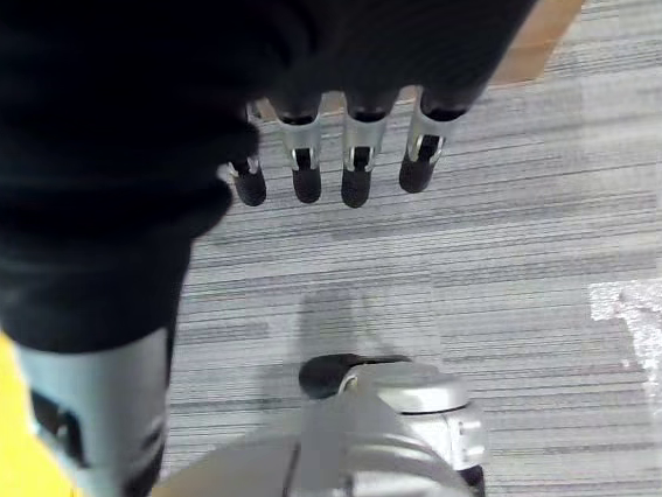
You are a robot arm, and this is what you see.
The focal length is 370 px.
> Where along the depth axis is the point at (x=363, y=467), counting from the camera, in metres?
0.116
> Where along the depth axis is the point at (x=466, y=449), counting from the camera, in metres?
0.286
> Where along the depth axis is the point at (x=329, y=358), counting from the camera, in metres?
0.589
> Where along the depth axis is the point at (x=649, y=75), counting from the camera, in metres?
0.650
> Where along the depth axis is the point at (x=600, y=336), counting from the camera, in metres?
0.569
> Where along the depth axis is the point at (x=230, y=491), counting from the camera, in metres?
0.103
